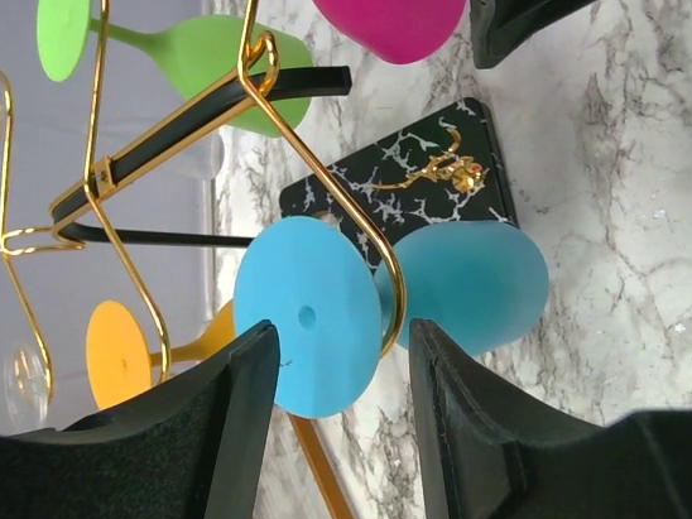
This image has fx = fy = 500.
**Question:** need distance the surface at (x=268, y=379) to the rack at (x=352, y=211)
Answer "missing" if you can't see it.
**Answer:** 6.8 cm

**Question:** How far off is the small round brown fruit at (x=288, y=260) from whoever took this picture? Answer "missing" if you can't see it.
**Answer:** missing

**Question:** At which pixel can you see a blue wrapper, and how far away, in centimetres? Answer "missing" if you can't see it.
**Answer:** missing

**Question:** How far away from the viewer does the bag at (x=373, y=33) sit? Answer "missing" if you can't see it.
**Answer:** missing

